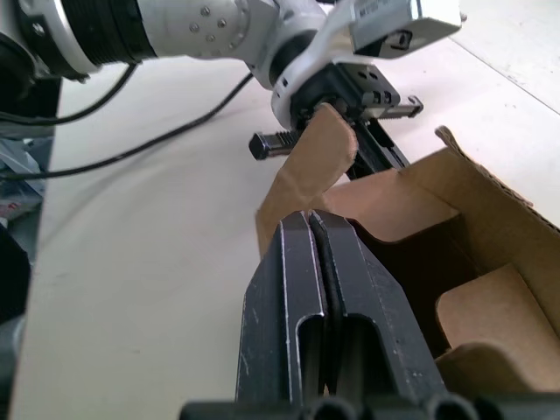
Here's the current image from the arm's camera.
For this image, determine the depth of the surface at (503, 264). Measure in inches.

Roughly 4.1 in.

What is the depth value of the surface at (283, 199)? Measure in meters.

Roughly 0.129 m.

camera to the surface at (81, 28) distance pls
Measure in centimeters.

Roughly 18.0 cm.

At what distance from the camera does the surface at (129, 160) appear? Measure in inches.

Roughly 10.8 in.

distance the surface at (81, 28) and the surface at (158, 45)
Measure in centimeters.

Roughly 3.9 cm.

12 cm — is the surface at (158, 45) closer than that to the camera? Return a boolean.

False

